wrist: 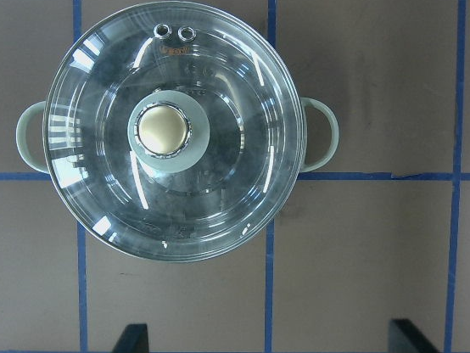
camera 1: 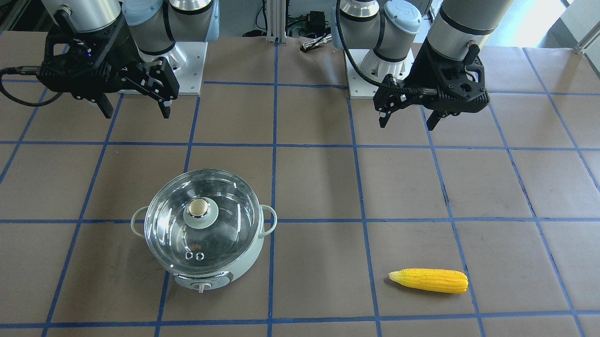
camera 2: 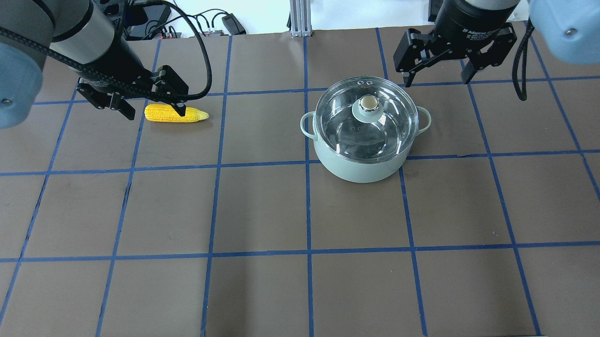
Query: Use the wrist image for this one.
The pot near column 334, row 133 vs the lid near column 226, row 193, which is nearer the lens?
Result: The closer one is the pot.
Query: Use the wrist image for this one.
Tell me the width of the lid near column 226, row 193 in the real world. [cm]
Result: The lid near column 226, row 193: about 23.9 cm.
